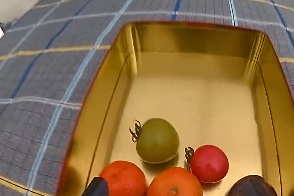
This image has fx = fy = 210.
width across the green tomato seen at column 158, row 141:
3.6cm
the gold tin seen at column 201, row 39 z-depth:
24.5cm
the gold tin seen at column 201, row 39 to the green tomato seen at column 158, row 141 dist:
15.1cm
